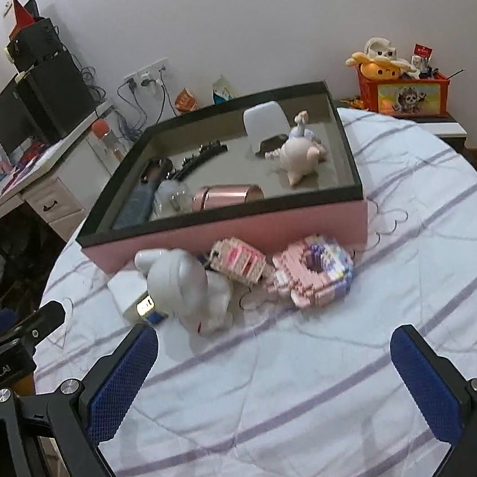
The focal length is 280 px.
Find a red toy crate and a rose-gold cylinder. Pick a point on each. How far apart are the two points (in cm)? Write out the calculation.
Red toy crate: at (402, 98), depth ≈ 81.6 cm
Rose-gold cylinder: at (215, 196), depth ≈ 22.8 cm
Difference across the image ≈ 70.9 cm
Depth difference = 81.6 − 22.8 = 58.8 cm
Straight-line distance = √(difference across the image² + depth difference²) = √(70.9² + 58.8²) = 92.1 cm
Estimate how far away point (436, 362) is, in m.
0.076
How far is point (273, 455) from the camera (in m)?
0.137
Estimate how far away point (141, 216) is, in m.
0.302
